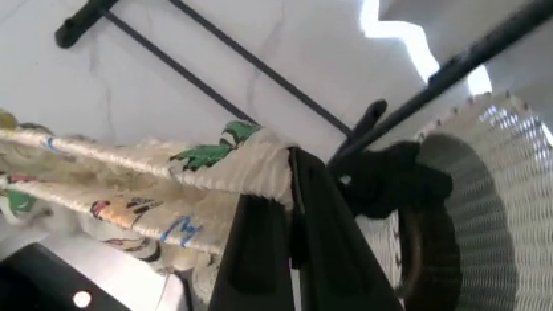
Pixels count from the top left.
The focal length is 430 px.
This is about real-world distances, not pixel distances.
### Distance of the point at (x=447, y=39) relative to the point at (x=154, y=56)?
0.729 m

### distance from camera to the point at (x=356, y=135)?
1.111 m

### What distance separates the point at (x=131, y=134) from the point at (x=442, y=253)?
0.760 m

